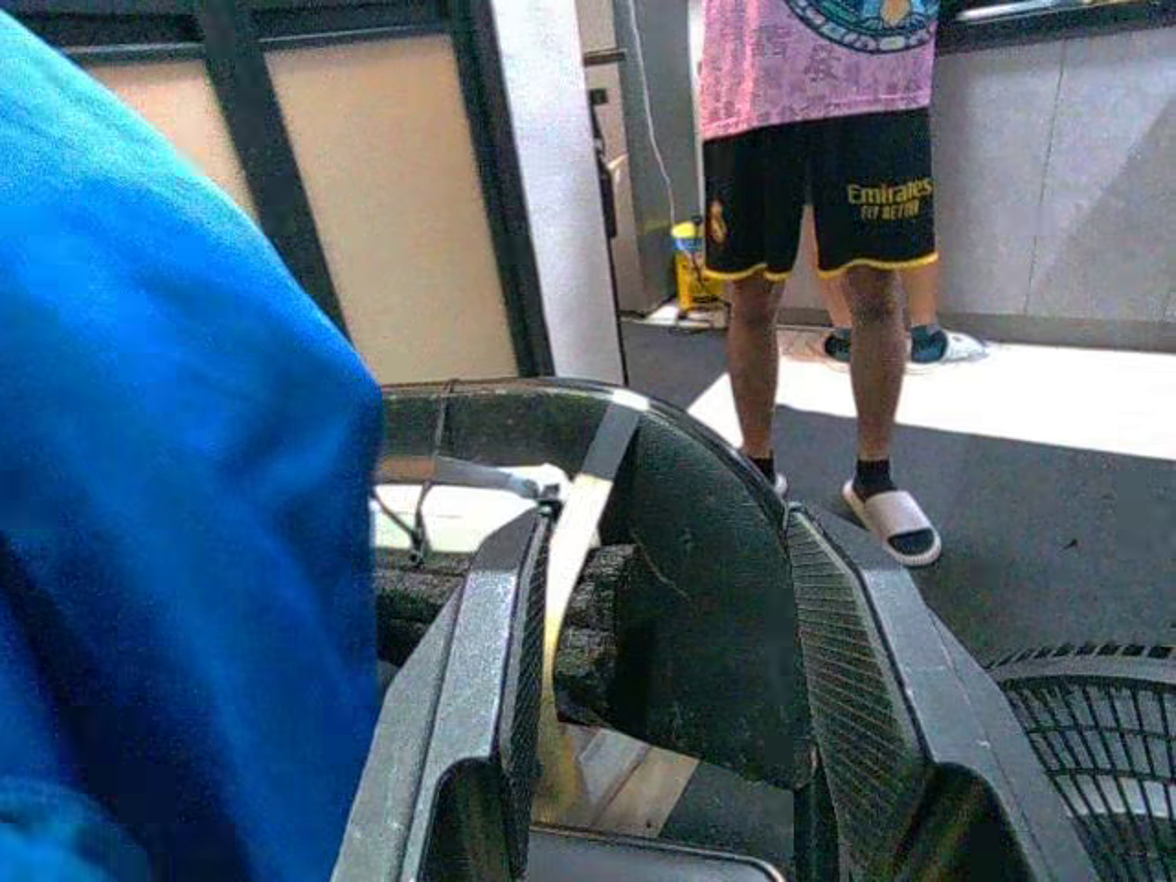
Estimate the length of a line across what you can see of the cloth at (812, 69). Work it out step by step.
Physical size ≈ 30.3 cm
Endpoints: (701, 69), (930, 69)
Apparent size = 930 - 701 = 229 px
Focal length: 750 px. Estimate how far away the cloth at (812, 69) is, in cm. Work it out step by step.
Depth = focal length * physical size / apparent size = 750 * 30.3 / 229 = 99.2 cm
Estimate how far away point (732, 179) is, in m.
1.088
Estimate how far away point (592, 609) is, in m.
0.285
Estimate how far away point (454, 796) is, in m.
0.068
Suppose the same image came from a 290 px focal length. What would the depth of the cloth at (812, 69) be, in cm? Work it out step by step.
Depth = focal length * physical size / apparent size = 290 * 30.3 / 229 = 38.4 cm
